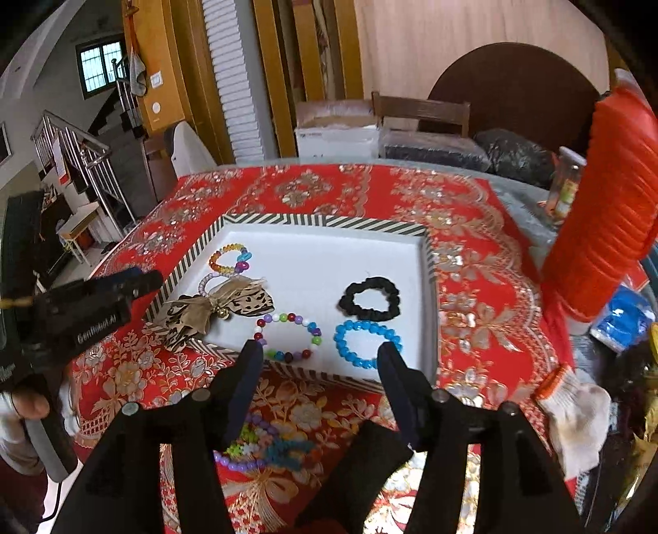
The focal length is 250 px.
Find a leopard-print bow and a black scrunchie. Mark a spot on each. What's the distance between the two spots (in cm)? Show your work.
Leopard-print bow: at (241, 295), depth: about 28.2 cm
Black scrunchie: at (378, 282), depth: about 28.6 cm
Offset across the image: about 15.9 cm
Depth offset = 28.6 - 28.2 = 0.4 cm
Distance = sqrt(offset across the image^2 + depth offset^2) = sqrt(15.9^2 + 0.4^2) = 15.9 cm
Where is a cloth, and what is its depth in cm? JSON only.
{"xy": [496, 355], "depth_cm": 21.4}
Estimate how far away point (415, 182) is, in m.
0.49
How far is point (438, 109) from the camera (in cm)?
70.8
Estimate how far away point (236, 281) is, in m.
0.28
